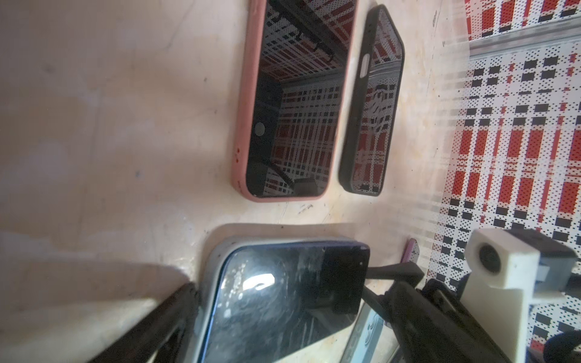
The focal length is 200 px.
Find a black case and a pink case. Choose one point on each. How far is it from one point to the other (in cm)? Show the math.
Black case: at (372, 103), depth ~ 17.6 cm
Pink case: at (292, 103), depth ~ 11.1 cm
Offset across the image ~ 7.2 cm
Depth offset = 17.6 - 11.1 = 6.5 cm
Distance = sqrt(offset across the image**2 + depth offset**2) = sqrt(7.2**2 + 6.5**2) = 9.7 cm
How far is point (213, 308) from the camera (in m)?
0.094
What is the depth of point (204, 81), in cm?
8.7
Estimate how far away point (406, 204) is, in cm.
32.9
